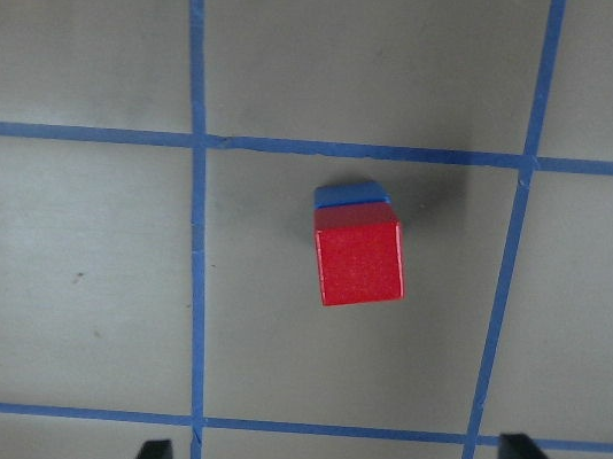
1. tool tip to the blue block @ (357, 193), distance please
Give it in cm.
approx. 23.0 cm
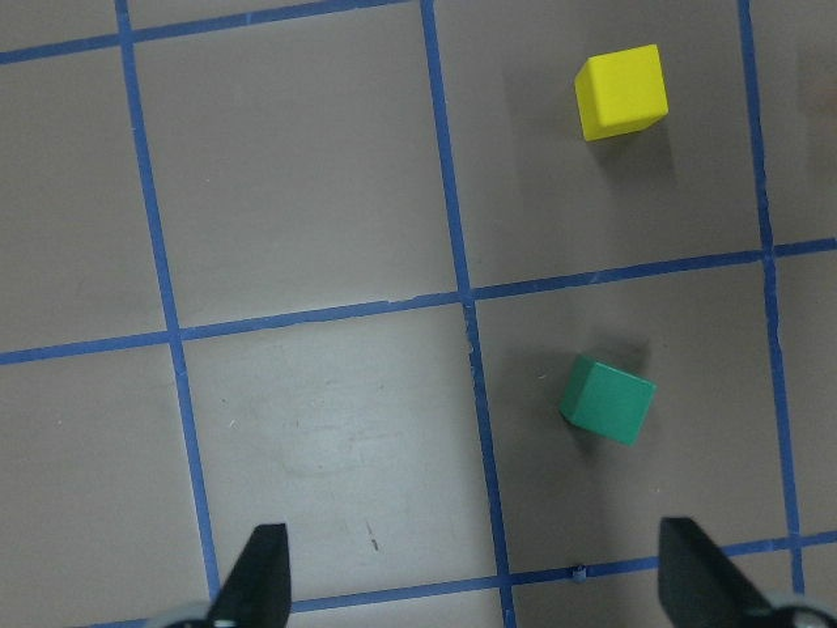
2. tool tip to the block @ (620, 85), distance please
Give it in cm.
approx. 36.9 cm
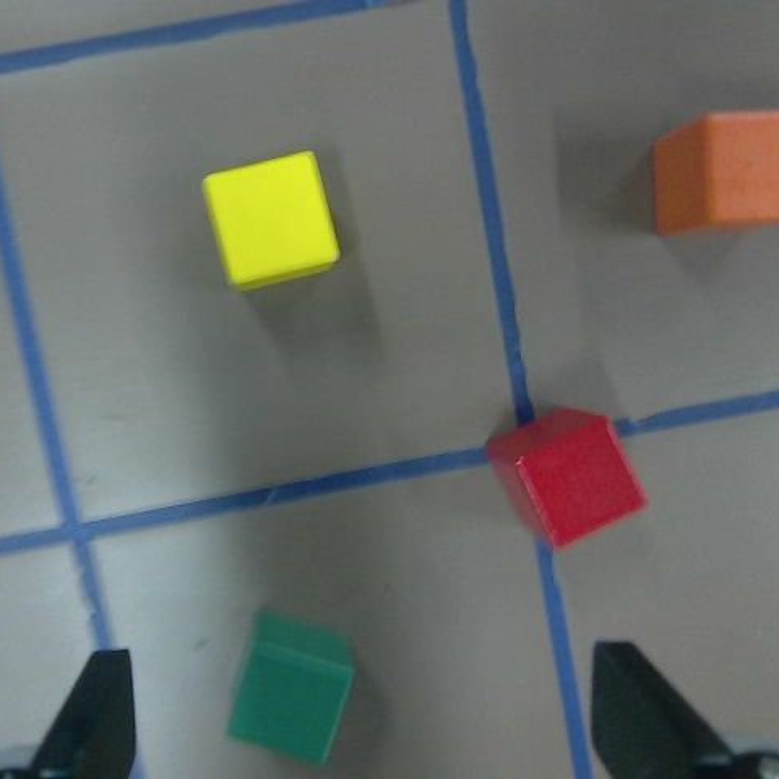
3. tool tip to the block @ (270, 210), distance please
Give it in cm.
approx. 22.4 cm
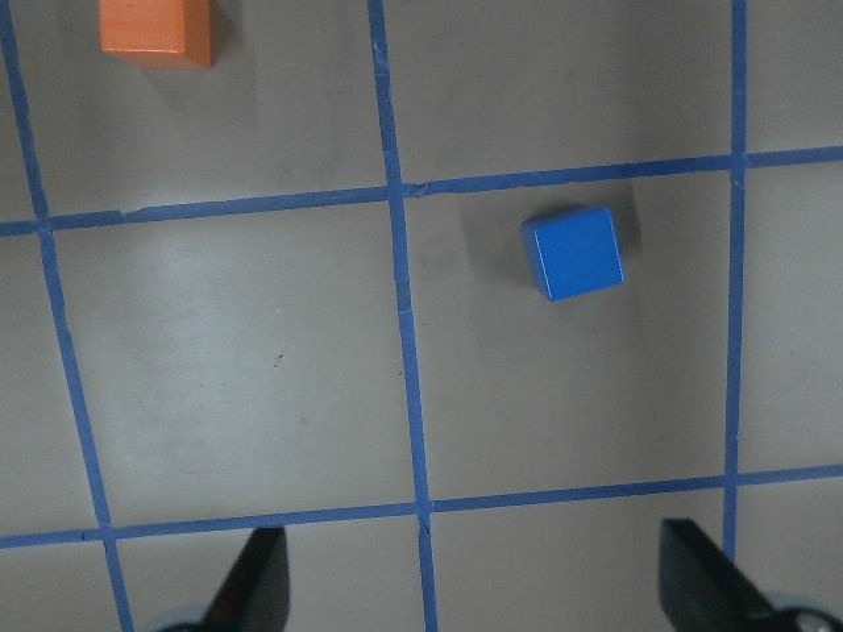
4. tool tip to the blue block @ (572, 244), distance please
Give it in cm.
approx. 25.6 cm
